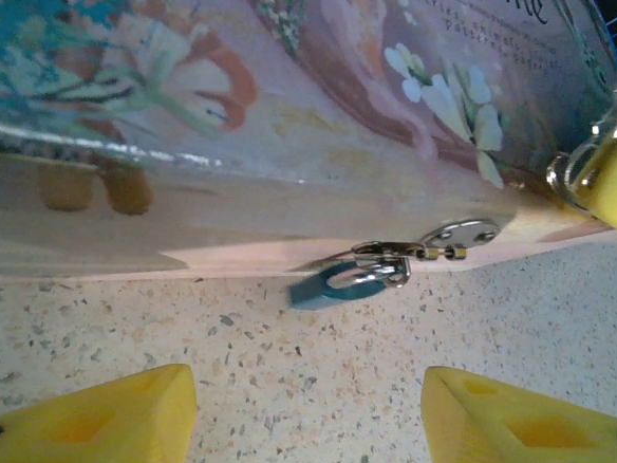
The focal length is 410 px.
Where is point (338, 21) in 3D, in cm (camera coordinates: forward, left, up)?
(7.3, -0.5, 3.7)

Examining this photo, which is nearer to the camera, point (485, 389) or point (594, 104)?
point (485, 389)

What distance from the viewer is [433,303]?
0.640 feet

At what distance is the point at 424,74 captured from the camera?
8.5 centimetres

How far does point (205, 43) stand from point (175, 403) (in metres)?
0.065

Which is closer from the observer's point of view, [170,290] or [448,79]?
[448,79]

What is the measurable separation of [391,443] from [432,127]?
0.424 feet

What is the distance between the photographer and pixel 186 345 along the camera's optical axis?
0.125 m

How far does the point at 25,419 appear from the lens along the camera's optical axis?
6.5cm

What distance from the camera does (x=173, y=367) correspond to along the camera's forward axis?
3.35 inches

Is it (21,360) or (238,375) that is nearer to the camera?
(21,360)

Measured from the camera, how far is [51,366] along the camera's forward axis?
0.104 m

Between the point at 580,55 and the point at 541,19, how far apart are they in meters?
0.023

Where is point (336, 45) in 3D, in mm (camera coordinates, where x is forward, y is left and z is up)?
(71, -5, 32)

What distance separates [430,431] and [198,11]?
90mm

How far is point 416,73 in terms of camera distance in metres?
0.084

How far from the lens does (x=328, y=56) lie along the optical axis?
2.72 inches

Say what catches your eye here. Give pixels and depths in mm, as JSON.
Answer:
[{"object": "pink box", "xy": [281, 110], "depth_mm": 60}, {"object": "padlock", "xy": [329, 286], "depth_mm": 122}, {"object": "silvery hasp", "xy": [429, 244], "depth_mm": 102}]
